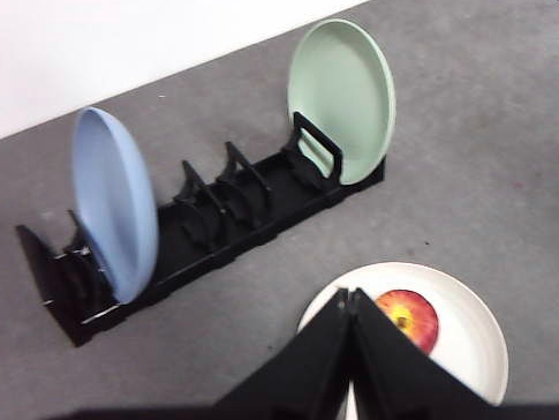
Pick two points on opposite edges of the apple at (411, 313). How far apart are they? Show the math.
Actual size ~ 6.9 cm
Edges: (389, 291), (436, 338)
Apparent size = sqrt((436 - 389)**2 + (338 - 291)**2) = 66 px
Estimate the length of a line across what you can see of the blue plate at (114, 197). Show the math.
Actual size ~ 18.7 cm
Edges: (95, 109), (135, 298)
Apparent size = sqrt((135 - 95)**2 + (298 - 109)**2) = 193 px
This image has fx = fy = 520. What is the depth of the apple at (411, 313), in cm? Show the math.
Distance = focal length * actual size / apparent size = 520 * 6.9 / 66 = 54.4 cm
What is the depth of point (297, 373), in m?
0.09
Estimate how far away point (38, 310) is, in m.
0.56
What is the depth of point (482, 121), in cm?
77.2
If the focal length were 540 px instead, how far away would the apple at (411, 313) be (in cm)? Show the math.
Distance = focal length * actual size / apparent size = 540 * 6.9 / 66 = 56.5 cm
